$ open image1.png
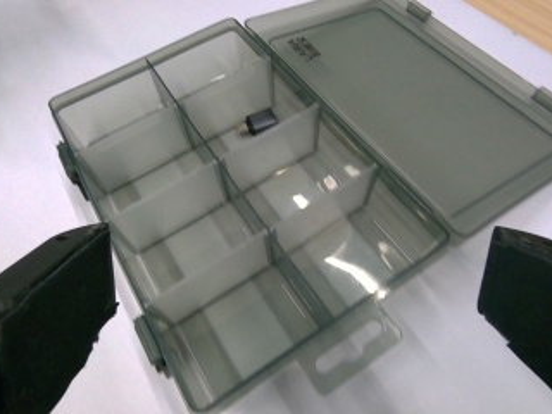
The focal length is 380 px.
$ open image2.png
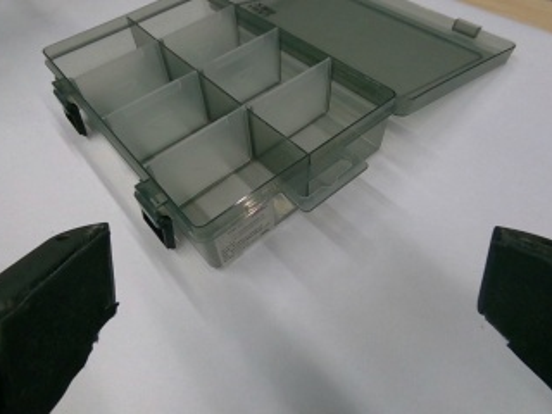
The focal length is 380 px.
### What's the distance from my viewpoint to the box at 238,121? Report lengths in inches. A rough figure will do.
8 inches

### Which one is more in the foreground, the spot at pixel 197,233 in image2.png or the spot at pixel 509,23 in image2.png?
the spot at pixel 197,233 in image2.png

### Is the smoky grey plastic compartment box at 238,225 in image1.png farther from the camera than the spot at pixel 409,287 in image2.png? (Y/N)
Y

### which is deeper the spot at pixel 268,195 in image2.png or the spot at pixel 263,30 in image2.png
the spot at pixel 263,30 in image2.png

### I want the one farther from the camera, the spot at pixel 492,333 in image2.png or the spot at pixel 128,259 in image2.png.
the spot at pixel 128,259 in image2.png

